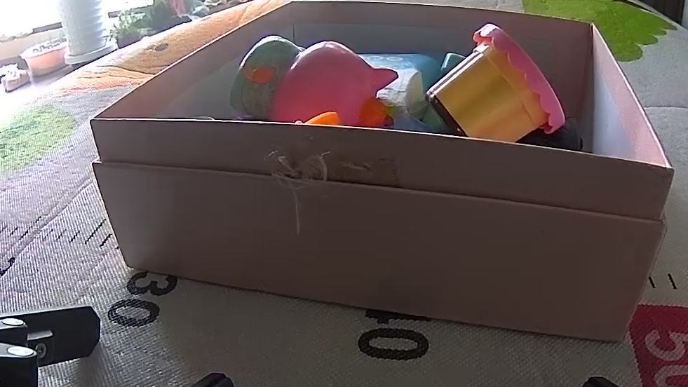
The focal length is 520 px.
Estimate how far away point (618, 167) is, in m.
0.135
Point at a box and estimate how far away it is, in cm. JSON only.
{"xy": [497, 234], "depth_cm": 15.4}
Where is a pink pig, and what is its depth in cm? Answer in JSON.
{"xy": [326, 79], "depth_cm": 20.5}
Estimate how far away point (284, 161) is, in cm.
15.4
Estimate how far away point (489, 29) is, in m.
0.211
